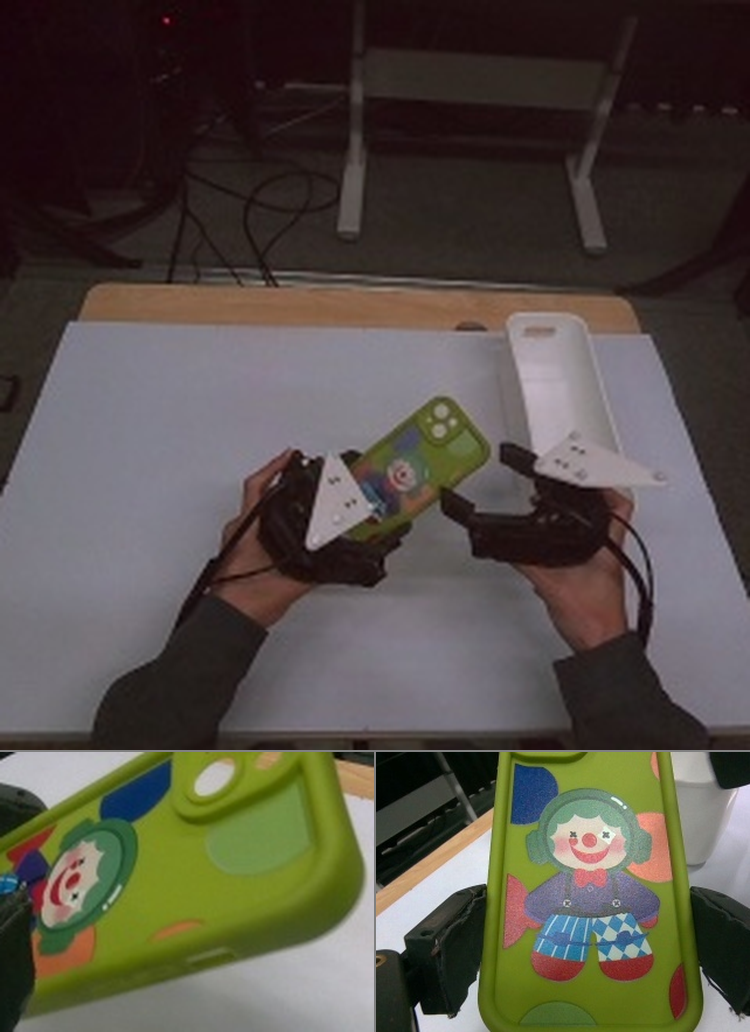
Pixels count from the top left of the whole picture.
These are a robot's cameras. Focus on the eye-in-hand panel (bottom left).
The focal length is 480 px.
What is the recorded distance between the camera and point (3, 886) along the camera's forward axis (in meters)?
0.166

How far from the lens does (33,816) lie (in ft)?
0.579

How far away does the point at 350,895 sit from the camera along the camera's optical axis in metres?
0.091

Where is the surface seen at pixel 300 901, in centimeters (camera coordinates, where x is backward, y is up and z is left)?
(-9.0, -0.2, -2.1)

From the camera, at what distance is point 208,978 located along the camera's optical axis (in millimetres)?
284

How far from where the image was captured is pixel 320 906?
0.294ft

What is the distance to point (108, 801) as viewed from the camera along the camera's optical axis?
0.152 m

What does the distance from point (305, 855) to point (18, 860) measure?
112 millimetres

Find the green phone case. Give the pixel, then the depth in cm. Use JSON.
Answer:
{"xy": [167, 860], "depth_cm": 12.0}

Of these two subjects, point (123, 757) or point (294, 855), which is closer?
point (294, 855)

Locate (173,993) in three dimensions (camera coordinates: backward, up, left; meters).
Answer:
(-0.279, -0.060, 0.008)

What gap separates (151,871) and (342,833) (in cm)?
4.9

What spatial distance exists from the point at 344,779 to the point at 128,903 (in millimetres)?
423

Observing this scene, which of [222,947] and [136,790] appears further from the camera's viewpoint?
[136,790]

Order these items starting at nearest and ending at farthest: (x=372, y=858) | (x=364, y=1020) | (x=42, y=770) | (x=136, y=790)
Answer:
(x=136, y=790) < (x=364, y=1020) < (x=372, y=858) < (x=42, y=770)

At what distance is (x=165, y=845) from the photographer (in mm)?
124

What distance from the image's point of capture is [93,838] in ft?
0.480
